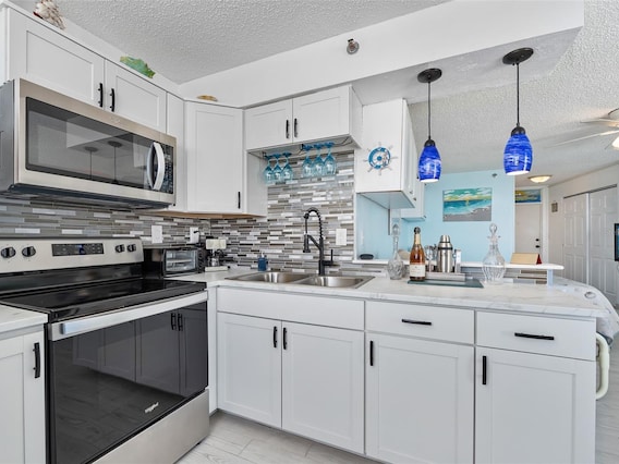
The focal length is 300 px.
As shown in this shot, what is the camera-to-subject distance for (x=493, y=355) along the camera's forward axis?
133 centimetres

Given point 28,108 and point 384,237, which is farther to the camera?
point 384,237

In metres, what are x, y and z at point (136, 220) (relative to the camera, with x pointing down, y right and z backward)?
(-0.08, -1.23, -2.10)

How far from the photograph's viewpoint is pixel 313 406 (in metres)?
1.64

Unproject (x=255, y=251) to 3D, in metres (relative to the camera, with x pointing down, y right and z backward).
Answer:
(0.16, -0.47, -2.58)

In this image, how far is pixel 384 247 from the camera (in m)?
3.51

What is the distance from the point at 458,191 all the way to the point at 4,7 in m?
6.57

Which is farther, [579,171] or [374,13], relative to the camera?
[579,171]

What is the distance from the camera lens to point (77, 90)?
1.48 m

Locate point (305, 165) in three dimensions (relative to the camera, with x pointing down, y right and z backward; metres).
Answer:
(-0.49, -0.03, -2.23)

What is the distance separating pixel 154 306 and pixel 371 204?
6.57 feet

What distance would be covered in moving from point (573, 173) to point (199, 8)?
732cm

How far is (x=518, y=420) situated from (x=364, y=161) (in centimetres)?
166

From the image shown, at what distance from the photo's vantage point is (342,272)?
88.1 inches

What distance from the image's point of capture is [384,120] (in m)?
2.19

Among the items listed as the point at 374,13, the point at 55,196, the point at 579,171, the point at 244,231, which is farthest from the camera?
the point at 579,171

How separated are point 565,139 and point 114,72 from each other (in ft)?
16.3

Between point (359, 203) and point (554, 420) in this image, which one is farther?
point (359, 203)

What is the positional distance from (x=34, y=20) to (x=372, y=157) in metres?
1.96

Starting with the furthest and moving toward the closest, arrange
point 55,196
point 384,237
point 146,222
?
point 384,237 → point 146,222 → point 55,196

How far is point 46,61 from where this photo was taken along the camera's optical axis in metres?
1.36

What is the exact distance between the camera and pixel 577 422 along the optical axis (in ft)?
4.04

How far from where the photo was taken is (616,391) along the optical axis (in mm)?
2502
